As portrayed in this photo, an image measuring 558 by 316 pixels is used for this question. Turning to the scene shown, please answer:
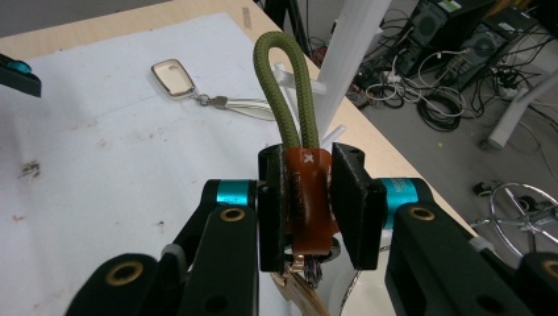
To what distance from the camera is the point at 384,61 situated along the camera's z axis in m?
1.448

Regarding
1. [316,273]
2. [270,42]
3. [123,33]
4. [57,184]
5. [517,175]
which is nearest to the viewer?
[316,273]

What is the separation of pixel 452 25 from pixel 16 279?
1.569 meters

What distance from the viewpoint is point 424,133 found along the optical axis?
4.200 feet

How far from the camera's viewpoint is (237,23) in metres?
0.521

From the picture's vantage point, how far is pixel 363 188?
75mm

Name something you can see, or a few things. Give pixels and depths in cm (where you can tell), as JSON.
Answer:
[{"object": "keychain", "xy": [299, 163], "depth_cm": 10.3}, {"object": "small pegs", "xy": [316, 87]}]

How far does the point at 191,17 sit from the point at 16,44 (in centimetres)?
25.5

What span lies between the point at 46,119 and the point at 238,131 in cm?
23.1

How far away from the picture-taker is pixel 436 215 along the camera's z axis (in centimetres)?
6.8

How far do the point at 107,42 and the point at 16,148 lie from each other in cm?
19.4

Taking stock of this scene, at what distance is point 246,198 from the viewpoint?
82 mm

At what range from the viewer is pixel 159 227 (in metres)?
0.300

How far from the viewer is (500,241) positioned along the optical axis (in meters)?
1.035

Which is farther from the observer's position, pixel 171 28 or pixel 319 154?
pixel 171 28

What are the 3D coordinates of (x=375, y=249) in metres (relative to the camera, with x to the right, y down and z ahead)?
(0.027, 0.025, 0.079)

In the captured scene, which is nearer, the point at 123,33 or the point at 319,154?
the point at 319,154

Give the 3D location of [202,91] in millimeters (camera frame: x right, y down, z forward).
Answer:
(-108, -93, 403)
